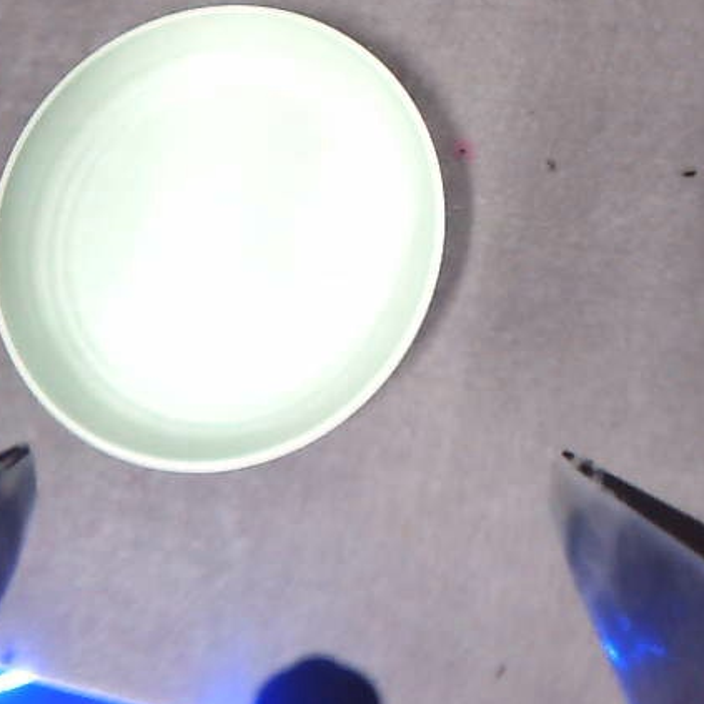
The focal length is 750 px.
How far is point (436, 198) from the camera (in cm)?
29.7
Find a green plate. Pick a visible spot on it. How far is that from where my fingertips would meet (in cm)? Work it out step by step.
Where the fingertips would meet: pixel (307, 467), depth: about 13.4 cm
Green plate: pixel (215, 248), depth: about 34.0 cm
Ahead = object depth - fingertip depth = 34.0 - 13.4 = 20.6 cm
Right of the fingertips: about -4.2 cm
Down from the fingertips: about -5.9 cm
Straight-line distance = sqrt(ahead^2 + right^2 + down^2) = sqrt(20.6^2 + (-4.2)^2 + (-5.9)^2) = 21.8 cm
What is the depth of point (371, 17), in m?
0.346
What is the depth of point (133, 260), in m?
0.347
